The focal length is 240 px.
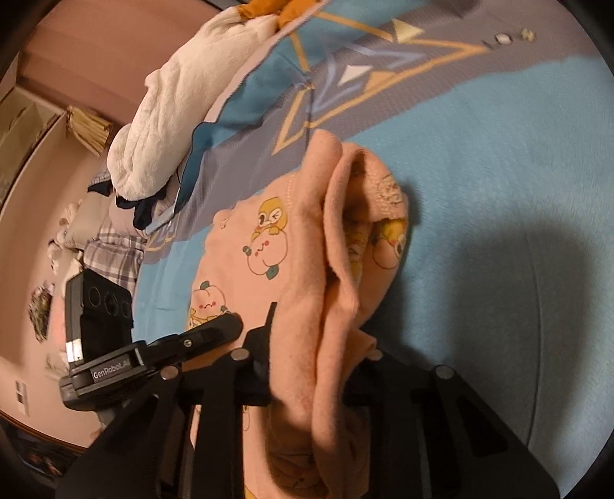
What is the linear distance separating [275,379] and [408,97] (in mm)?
195

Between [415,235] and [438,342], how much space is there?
2.09 inches

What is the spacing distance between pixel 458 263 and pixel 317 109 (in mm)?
215

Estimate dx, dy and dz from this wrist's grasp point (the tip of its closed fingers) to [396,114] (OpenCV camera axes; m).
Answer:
(0.065, -0.138, 0.016)

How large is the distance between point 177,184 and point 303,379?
0.62 meters

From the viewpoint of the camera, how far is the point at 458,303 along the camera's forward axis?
0.08 metres

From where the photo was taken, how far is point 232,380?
0.07 m

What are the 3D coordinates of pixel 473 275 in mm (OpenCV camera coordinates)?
(71, 10, 83)

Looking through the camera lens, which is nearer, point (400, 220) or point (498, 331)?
point (498, 331)

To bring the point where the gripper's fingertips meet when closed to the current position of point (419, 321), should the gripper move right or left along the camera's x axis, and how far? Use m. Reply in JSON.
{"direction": "right", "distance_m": 0.048}

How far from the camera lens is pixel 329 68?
0.764 feet

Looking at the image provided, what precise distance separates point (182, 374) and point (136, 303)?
651mm

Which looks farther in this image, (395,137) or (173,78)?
(173,78)

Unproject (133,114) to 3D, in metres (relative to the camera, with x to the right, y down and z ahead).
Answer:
(-1.071, -0.844, 0.974)

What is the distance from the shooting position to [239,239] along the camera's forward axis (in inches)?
6.80

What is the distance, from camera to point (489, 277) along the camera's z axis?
0.08m

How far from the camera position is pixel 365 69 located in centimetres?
19.1

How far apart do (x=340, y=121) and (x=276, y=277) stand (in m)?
0.15

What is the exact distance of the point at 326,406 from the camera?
62 mm

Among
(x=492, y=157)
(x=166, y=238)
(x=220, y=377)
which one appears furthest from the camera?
(x=166, y=238)

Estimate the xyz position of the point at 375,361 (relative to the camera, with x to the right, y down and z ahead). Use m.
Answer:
(0.024, 0.039, 0.075)

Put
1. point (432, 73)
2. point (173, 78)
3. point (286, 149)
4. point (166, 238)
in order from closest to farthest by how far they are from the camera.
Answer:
point (432, 73), point (286, 149), point (173, 78), point (166, 238)

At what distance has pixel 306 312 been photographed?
6.9cm

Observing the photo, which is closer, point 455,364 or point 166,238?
point 455,364

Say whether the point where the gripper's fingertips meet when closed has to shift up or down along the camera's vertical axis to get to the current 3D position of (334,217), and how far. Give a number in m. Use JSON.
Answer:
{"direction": "up", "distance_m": 0.048}

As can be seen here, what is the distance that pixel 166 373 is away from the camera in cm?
6.5

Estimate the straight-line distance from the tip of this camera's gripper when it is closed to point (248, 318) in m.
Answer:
0.05
